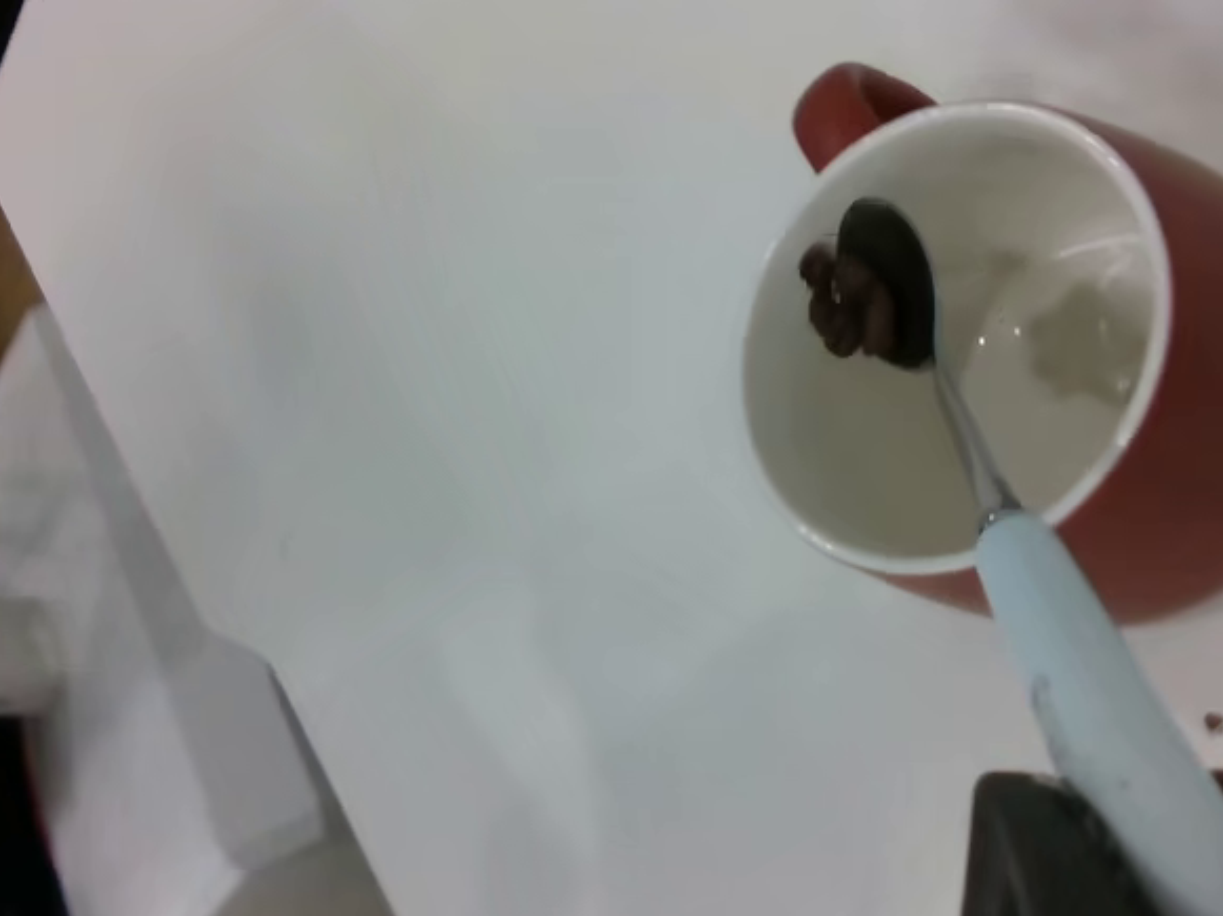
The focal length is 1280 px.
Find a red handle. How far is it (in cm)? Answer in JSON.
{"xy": [853, 100], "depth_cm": 25.0}
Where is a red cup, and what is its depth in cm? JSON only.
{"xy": [1190, 506], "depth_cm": 21.0}
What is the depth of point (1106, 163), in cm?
19.3
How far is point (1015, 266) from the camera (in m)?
0.274
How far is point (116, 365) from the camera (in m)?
0.598
